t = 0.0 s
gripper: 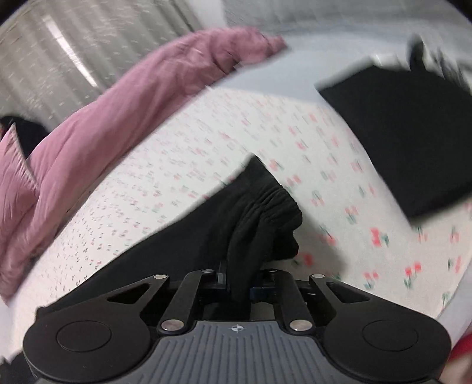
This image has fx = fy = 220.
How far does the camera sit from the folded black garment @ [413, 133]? 16.2 cm
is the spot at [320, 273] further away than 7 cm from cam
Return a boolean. True
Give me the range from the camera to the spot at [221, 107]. 47.5 cm
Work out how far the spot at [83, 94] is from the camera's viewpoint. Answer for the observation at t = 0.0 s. 161.7 cm
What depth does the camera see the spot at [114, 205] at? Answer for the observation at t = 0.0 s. 42.6 cm
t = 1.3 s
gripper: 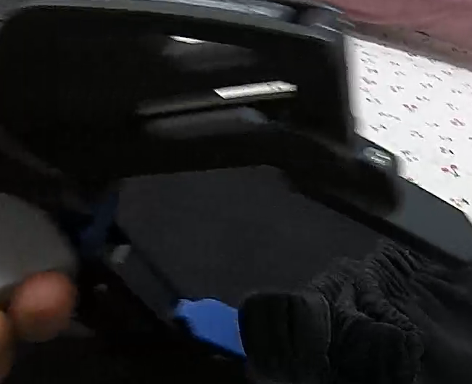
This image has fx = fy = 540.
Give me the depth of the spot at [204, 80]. 11.9 cm
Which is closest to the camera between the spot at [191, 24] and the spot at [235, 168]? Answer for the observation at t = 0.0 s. The spot at [235, 168]
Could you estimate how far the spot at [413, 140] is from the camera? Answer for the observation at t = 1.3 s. 40.0 cm
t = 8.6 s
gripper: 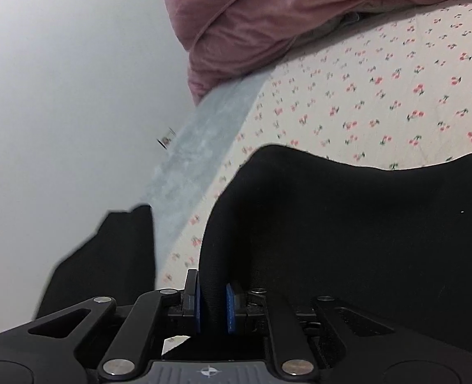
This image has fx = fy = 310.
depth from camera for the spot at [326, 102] 36.5 cm
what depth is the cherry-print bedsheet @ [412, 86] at 27.3 cm
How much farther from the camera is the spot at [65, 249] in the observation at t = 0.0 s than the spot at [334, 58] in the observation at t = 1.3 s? 35.1 cm
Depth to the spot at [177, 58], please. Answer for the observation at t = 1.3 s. 11.7 cm
